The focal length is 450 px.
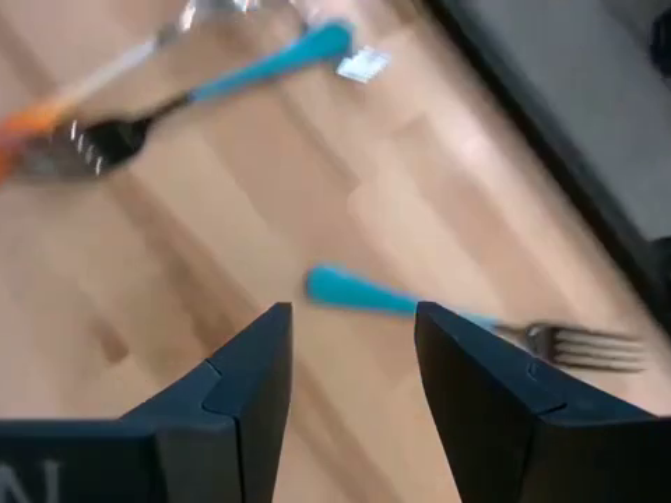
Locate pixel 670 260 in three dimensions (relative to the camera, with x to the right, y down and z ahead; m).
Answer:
(0.230, 0.006, 0.318)

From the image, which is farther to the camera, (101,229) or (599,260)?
(599,260)

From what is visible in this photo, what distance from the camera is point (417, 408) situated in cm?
24.1

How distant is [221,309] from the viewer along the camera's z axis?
0.22m

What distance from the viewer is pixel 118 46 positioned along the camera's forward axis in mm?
229

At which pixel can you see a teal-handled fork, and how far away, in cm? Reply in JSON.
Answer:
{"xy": [359, 291], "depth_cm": 24.0}

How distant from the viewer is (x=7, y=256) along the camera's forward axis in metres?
0.19

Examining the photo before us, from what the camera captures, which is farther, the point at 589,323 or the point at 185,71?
the point at 589,323

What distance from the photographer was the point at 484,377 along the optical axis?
0.247 feet

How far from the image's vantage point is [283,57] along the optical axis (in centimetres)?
25.6

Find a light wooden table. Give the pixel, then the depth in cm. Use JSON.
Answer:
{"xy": [157, 252], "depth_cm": 21.2}

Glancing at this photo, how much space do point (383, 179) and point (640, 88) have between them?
2044 millimetres

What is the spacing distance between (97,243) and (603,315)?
0.996 feet

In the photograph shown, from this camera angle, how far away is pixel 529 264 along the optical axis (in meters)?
0.29

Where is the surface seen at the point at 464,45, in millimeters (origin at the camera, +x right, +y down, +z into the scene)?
(88, -140, 310)

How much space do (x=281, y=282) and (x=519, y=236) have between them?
0.523 feet

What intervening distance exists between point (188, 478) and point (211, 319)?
0.18 meters

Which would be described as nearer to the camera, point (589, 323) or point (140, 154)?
point (140, 154)

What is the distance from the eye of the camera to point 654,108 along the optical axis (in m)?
1.82
